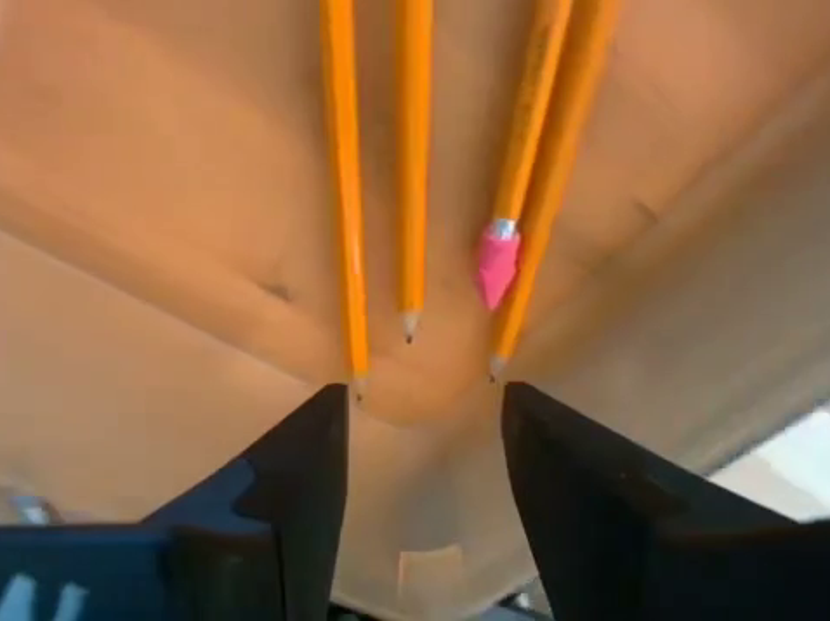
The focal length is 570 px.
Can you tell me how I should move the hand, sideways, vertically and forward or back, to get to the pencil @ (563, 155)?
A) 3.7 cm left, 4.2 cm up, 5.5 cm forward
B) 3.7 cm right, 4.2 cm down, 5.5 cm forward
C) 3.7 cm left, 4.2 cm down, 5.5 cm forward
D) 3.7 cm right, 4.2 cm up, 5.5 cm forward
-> D
